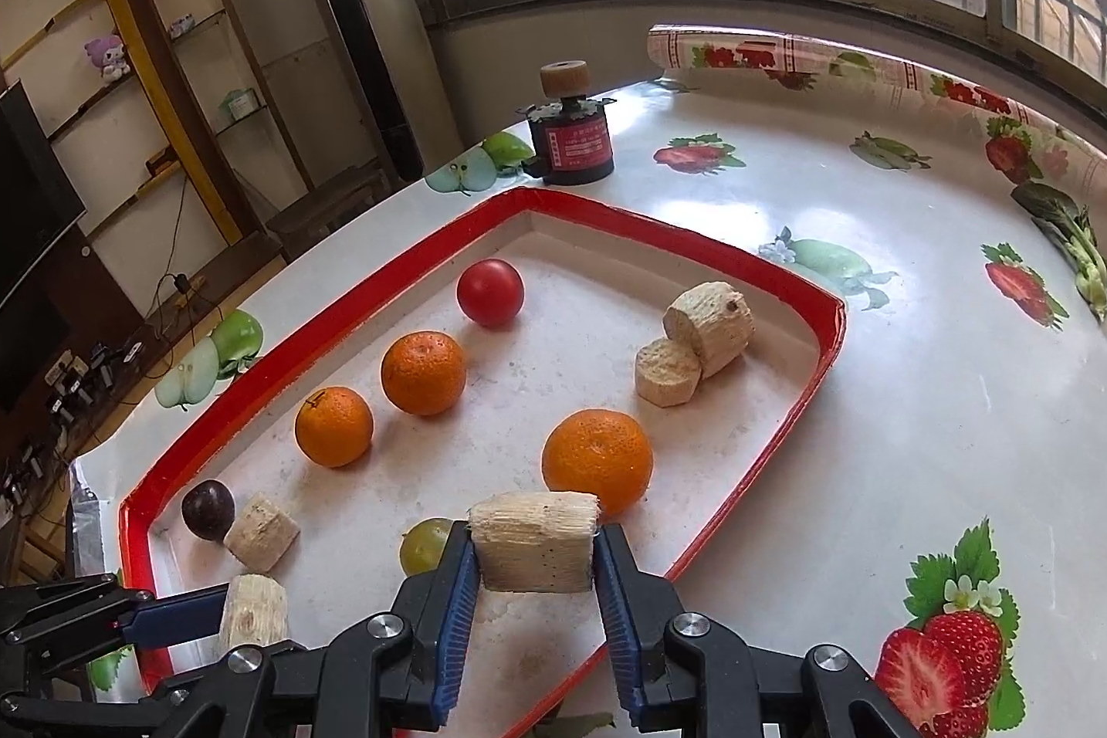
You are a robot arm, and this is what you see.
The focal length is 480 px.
<question>With the tray at (600,270) as the fixed target, is the red label at (583,144) moved down or up in the image? Answer in JSON.</question>
<answer>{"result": "down"}</answer>
<question>quick depth q: does the beige rough chunk at (531,538) need to go farther from the cam or closer to the cam to get to the red label at (583,144)? Answer in JSON.</question>
<answer>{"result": "farther"}</answer>
<question>Answer farther or closer: relative to the camera, which way must the beige rough chunk at (531,538) move to reach the tomato at (489,287)? Answer in JSON.</question>
<answer>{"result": "farther"}</answer>
<question>Taking the tray at (600,270) as the reference, is the beige rough chunk at (531,538) farther or closer from the camera's point of view? Answer in JSON.</question>
<answer>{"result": "closer"}</answer>
<question>Vertically in the image, from the red label at (583,144) to the beige rough chunk at (531,538): up or down? Answer in JSON.</question>
<answer>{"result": "down"}</answer>
<question>Going by the picture alone, is the tomato at (489,287) up or down from the red label at (583,144)? One word. Answer in JSON.</question>
<answer>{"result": "down"}</answer>
<question>Estimate the width of the tomato at (489,287): is it below 5.8 cm? Answer in JSON.</question>
<answer>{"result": true}</answer>
